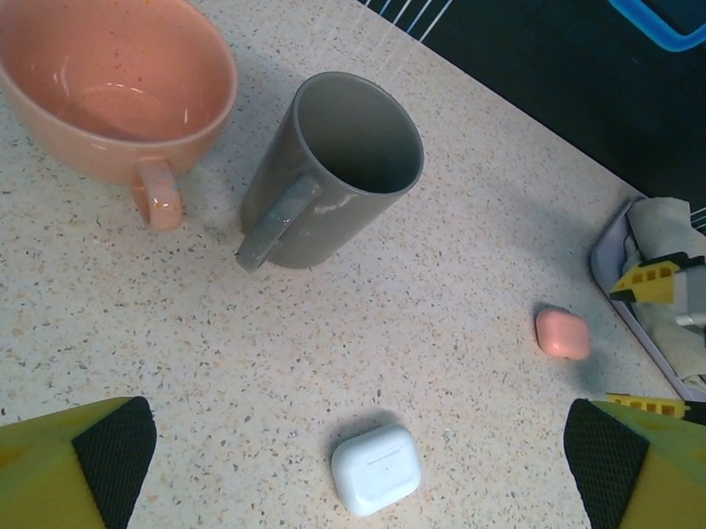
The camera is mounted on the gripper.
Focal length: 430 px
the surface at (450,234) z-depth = 40 centimetres.
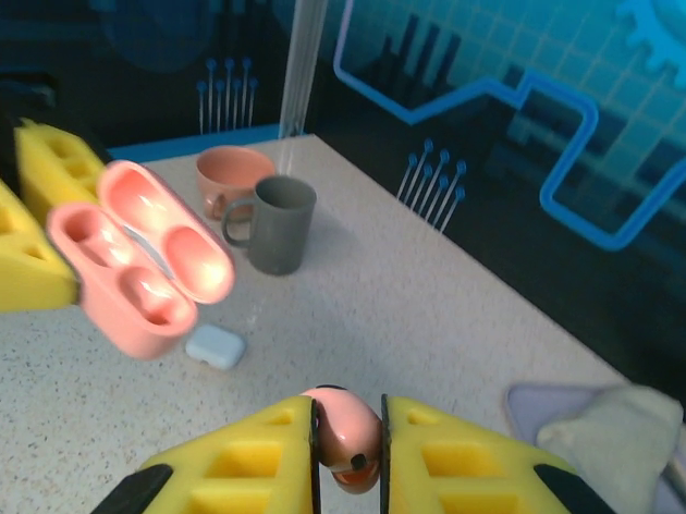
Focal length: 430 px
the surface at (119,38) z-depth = 65 centimetres.
